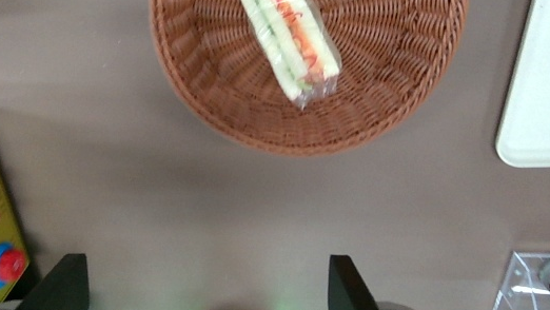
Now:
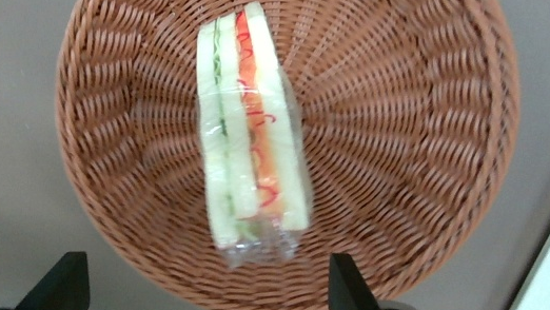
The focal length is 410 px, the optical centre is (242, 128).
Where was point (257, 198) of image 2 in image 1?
[305, 64]
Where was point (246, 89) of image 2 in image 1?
[277, 1]
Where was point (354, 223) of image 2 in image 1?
[377, 70]
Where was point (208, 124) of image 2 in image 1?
[261, 32]
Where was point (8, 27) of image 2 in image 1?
[100, 13]
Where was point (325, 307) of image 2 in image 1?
[371, 129]
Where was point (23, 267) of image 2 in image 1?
[162, 173]
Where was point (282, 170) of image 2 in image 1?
[315, 43]
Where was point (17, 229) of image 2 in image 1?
[149, 149]
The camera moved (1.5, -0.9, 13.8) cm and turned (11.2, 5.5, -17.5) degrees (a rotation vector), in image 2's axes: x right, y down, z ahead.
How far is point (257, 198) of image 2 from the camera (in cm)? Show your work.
In image 1: (305, 64)
Lens distortion: small
Without the rotation = (305, 64) rotated by (-11.2, -5.5, 17.5) degrees = (269, 159)
Disparity in y = 159 − 198 = -39 px
Pixels from centre = 159 − 128 = 31 px
Depth = (focal length × move down − pixels from centre × move ahead) ÷ disparity = (410 × (-0.9) − 31 × 13.8) ÷ (-39) = (-369 − 427.8) ÷ (-39) = -796.8 ÷ (-39) = 20.4 cm
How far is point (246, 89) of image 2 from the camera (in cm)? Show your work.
In image 1: (277, 1)
Lens distortion: small
Without the rotation = (277, 1) rotated by (-11.2, -5.5, 17.5) degrees = (261, 94)
Disparity in x = 261 − 246 = 15 px
Pixels from centre = 261 − 242 = 19 px
Depth = (focal length × move right − pixels from centre × move ahead) ÷ disparity = (410 × 1.5 − 19 × 13.8) ÷ 15 = (615 − 262.2) ÷ 15 = 352.8 ÷ 15 = 23.5 cm
